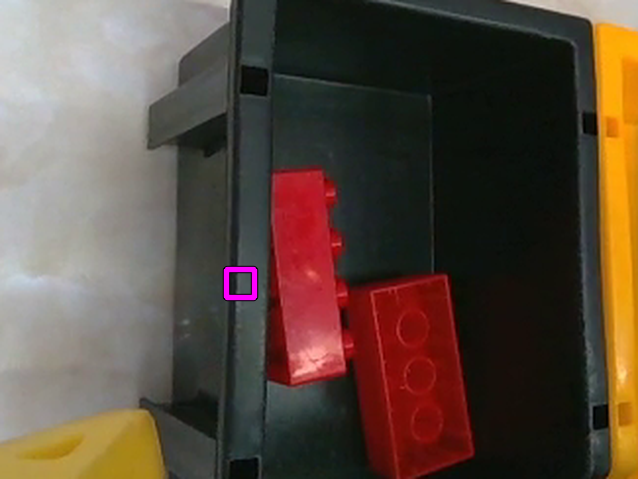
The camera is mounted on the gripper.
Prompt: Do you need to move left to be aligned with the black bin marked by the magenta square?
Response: Yes.

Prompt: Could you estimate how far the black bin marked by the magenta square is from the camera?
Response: 6.9 inches.

